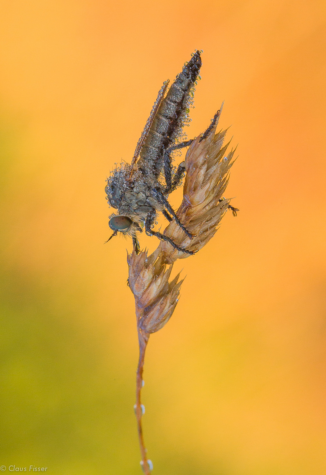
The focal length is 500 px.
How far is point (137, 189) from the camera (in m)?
0.045
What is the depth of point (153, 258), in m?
0.038
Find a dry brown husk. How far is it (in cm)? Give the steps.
Location: (194, 220)
Edge pixels: (138, 331), (225, 130)
Apparent span = sqrt((225 - 138)**2 + (331 - 130)**2) = 219 px
True span ~ 1.7 cm
Depth = focal length * true span / apparent span = 500 * 1.7 / 219 = 3.9 cm
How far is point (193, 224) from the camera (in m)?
0.039
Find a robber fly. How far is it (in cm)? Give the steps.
Location: (155, 162)
Edge pixels: (134, 248), (196, 50)
Apparent span = sqrt((196 - 134)**2 + (248 - 50)**2) = 207 px
True span ~ 1.9 cm
Depth = focal length * true span / apparent span = 500 * 1.9 / 207 = 4.6 cm
